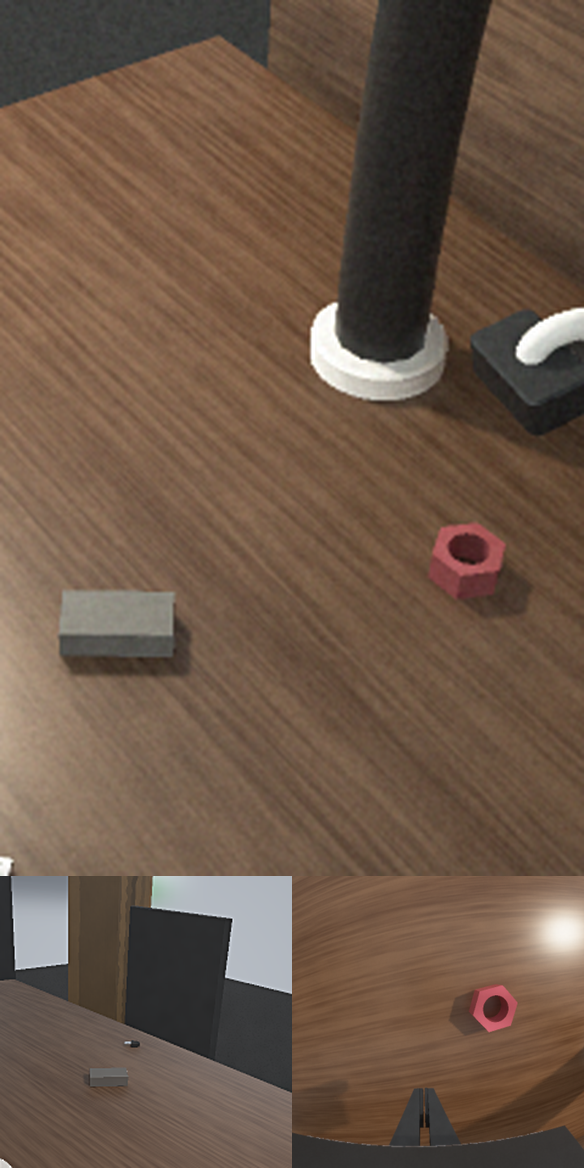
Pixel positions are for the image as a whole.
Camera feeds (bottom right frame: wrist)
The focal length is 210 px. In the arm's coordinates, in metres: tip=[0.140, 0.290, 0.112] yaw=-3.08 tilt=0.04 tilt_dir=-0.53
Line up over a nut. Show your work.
Nut: pixel (504, 1011)
Going straight down, the gripper lands at: (425, 1048)
Gap right in the image ≈ 0.076 m
Gap up in the image ≈ 0.039 m
Image right, in the arm's axes = (cos(yaw), sin(yaw)) = (cos(-3.08), sin(-3.08)) = (-0.998, -0.062)
Image up, in the arm's axes = (-sin(yaw), cos(yaw)) = (0.062, -0.998)
Move = gap right · image right + gap up · image up = 0.076 · (-0.998, -0.062) + 0.039 · (0.062, -0.998) = (-0.073, -0.044) m
Goal = tip + move = (0.140, 0.290) + (-0.073, -0.044) = (0.067, 0.246) m
Distance to move = √((-0.073)² + (-0.044)²) = 0.085 m
Lined up before moving (within 0.02 m)? 0.085 ≥ 0.02, so no
